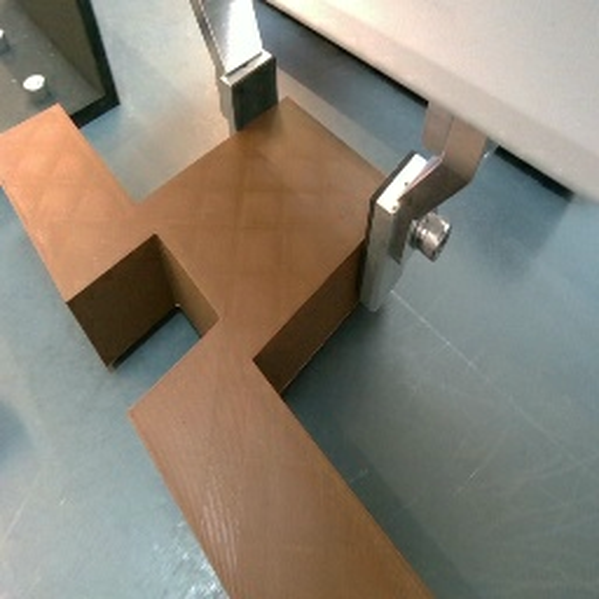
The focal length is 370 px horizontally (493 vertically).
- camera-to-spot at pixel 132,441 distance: 0.120 m
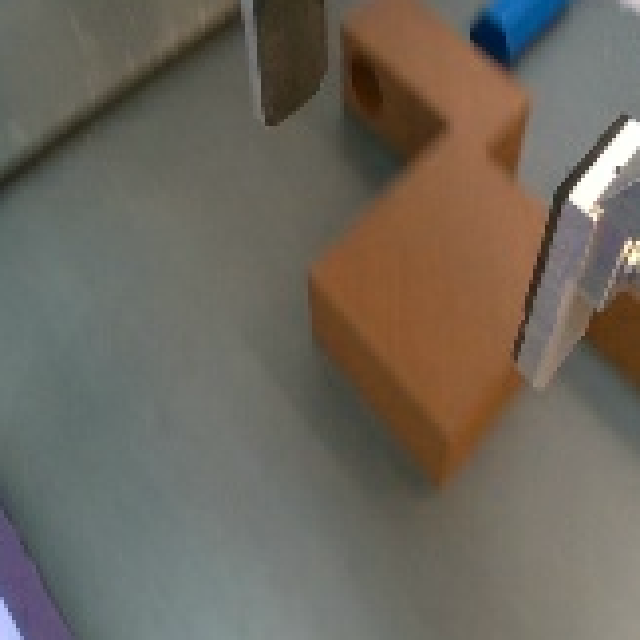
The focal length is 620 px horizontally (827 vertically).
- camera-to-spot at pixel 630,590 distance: 0.176 m
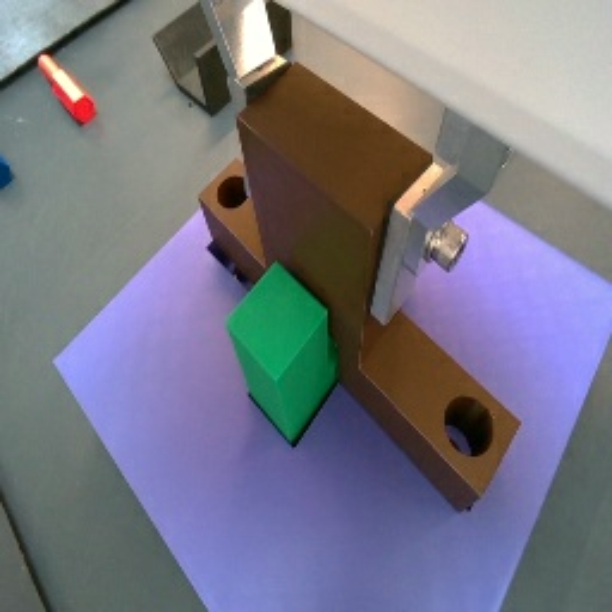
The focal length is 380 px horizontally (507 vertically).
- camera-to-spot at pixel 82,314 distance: 0.294 m
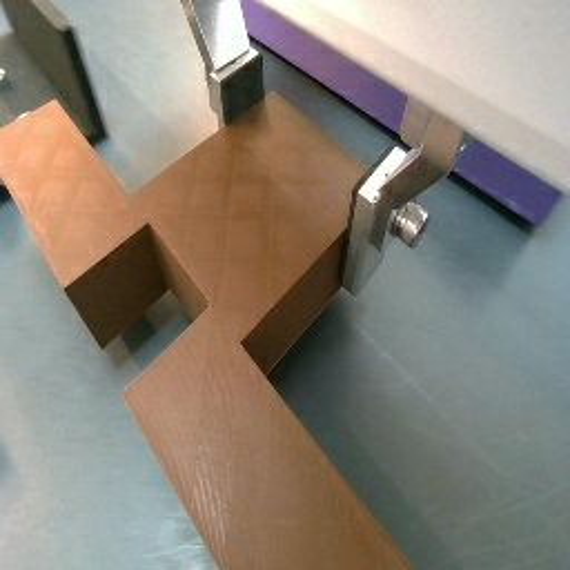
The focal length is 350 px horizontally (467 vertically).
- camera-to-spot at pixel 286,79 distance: 0.236 m
